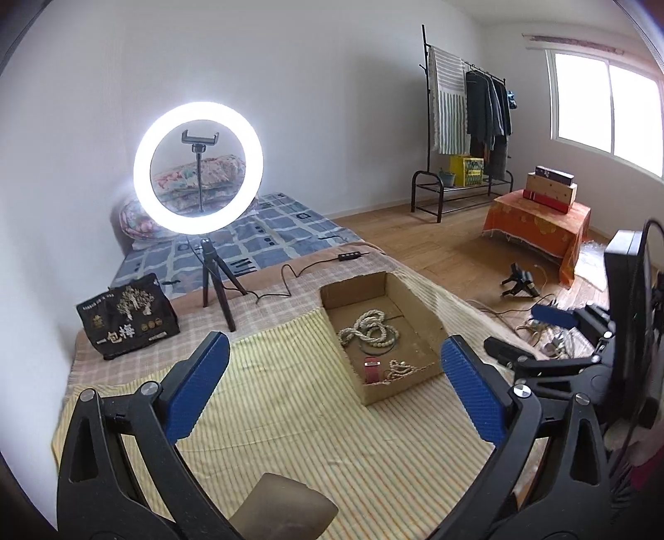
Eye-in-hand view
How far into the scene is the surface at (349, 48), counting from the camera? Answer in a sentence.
By my estimate, the surface at (349, 48) is 1.48m from the camera.

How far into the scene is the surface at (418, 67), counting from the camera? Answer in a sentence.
By my estimate, the surface at (418, 67) is 1.80m from the camera.

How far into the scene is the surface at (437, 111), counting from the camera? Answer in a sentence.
By my estimate, the surface at (437, 111) is 1.63m from the camera.

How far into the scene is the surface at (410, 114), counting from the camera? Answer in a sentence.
By my estimate, the surface at (410, 114) is 1.98m from the camera.

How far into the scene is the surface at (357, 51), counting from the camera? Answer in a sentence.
By my estimate, the surface at (357, 51) is 1.52m from the camera.

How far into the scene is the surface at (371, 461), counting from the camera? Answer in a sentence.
By my estimate, the surface at (371, 461) is 0.26m from the camera.

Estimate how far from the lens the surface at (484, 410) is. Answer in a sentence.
From where the picture was taken, the surface at (484, 410) is about 0.07m away.

